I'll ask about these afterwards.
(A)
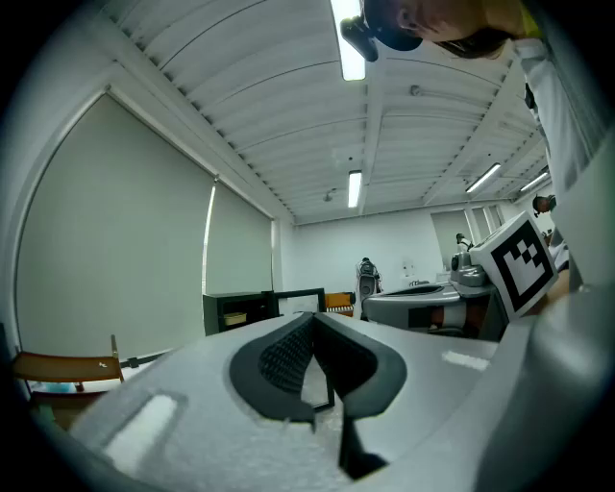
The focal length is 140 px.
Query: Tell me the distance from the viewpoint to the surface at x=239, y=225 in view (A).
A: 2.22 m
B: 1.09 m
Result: A: 2.22 m
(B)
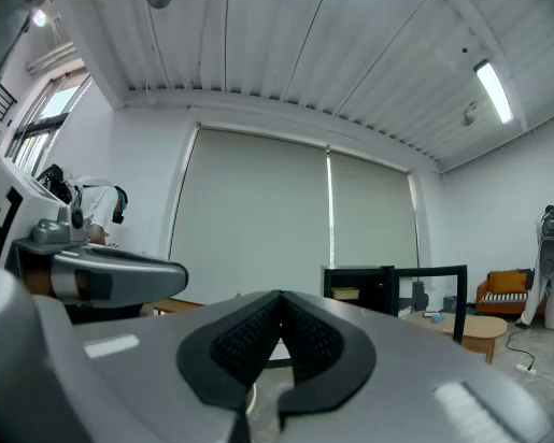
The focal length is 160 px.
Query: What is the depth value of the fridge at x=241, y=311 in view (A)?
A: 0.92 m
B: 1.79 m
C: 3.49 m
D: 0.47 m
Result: A: 0.92 m
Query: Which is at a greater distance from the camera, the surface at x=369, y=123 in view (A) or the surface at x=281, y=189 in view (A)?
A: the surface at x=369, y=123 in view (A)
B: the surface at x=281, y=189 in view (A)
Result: B: the surface at x=281, y=189 in view (A)
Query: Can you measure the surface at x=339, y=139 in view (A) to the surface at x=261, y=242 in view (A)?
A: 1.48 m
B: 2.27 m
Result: B: 2.27 m
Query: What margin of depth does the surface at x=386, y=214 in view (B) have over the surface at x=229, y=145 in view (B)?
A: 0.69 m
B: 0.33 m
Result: B: 0.33 m
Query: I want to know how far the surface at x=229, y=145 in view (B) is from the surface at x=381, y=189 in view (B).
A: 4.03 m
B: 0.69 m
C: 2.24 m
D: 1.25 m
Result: C: 2.24 m
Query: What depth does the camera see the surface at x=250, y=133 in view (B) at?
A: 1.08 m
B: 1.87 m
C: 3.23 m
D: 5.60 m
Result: B: 1.87 m
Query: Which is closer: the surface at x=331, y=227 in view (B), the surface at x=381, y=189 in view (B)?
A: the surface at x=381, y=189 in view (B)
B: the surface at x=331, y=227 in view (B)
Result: B: the surface at x=331, y=227 in view (B)
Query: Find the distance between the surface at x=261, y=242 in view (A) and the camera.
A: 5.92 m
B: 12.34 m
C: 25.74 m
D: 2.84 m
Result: D: 2.84 m
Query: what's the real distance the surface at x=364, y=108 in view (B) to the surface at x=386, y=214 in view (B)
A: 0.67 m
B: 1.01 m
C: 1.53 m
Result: C: 1.53 m
